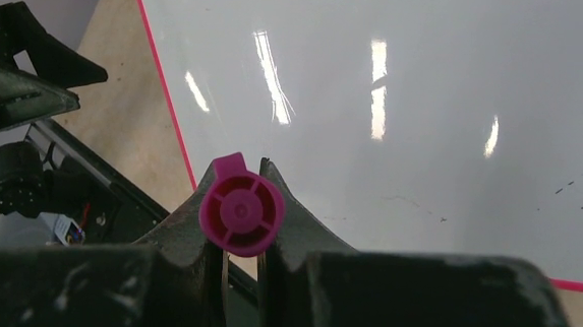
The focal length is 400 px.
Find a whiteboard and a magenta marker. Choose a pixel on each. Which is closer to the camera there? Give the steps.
Whiteboard: pixel (366, 28), depth ≈ 24.4 cm
Magenta marker: pixel (242, 206), depth ≈ 7.5 cm
Comparison: 7.5 < 24.4
Closer: magenta marker
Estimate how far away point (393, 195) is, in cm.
28.2
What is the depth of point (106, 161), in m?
0.622
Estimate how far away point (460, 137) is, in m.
0.240
